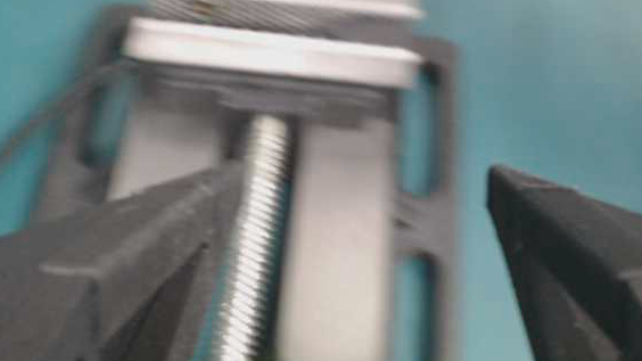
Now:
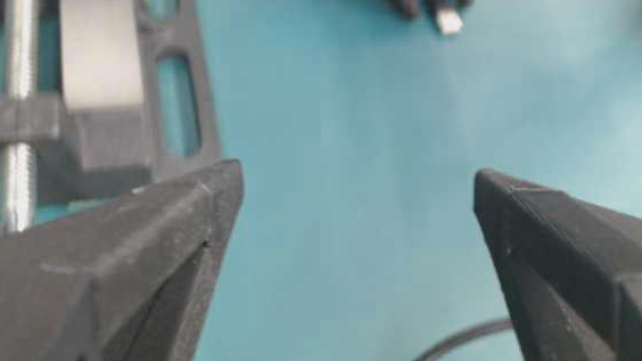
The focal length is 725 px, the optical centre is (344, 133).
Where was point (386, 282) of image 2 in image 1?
out of view
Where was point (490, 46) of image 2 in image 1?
out of view
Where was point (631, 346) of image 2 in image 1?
on the gripper
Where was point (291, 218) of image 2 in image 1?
out of view
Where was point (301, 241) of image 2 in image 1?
out of view
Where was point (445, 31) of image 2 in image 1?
out of view
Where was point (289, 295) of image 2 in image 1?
out of view
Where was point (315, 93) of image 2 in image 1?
hidden
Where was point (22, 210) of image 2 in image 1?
out of view
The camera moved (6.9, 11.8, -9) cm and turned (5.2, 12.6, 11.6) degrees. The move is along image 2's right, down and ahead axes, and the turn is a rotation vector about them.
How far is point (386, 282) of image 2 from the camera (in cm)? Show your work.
Match in image 1: out of view, so can't triangulate
Estimated depth ≈ 34.0 cm
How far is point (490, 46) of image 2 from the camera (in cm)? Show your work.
Match in image 1: out of view, so can't triangulate
Estimated depth ≈ 45.1 cm
